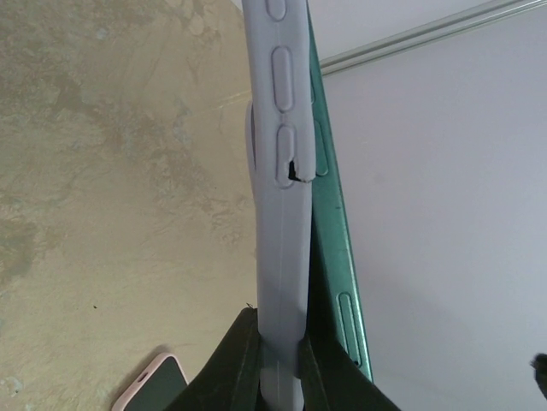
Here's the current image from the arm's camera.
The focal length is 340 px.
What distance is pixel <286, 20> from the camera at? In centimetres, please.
6.1 cm
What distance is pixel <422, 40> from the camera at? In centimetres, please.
68.4 cm
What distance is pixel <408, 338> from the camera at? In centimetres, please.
69.5 cm
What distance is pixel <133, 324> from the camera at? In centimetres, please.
29.9 cm
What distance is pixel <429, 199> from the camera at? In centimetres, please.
68.2 cm
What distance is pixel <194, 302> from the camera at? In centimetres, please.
37.3 cm
